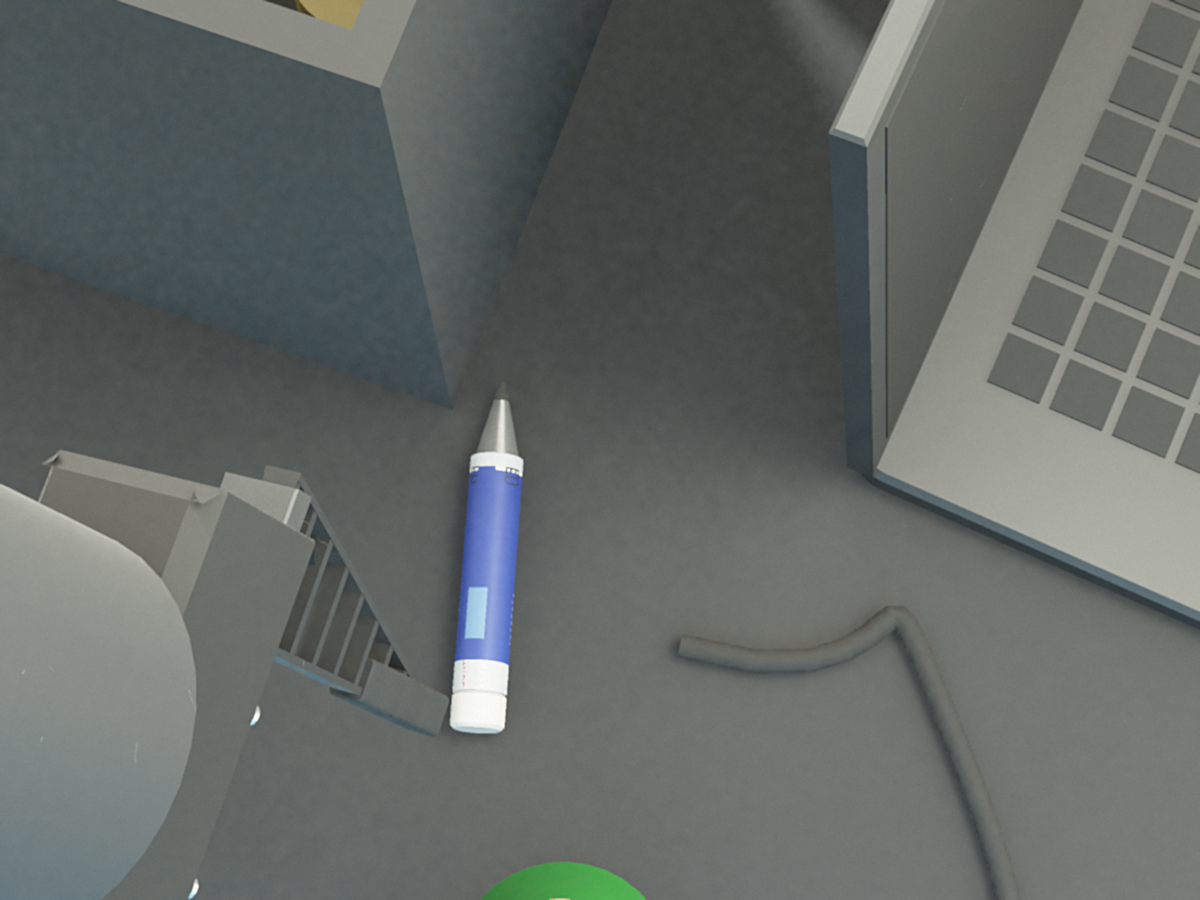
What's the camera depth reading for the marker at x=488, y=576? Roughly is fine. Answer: About 61 cm
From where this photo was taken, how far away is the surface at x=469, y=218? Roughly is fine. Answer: About 56 cm
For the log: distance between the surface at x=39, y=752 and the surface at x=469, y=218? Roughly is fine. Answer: About 25 cm
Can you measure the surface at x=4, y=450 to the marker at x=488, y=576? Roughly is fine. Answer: About 15 cm
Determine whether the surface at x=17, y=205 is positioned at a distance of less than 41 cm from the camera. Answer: No
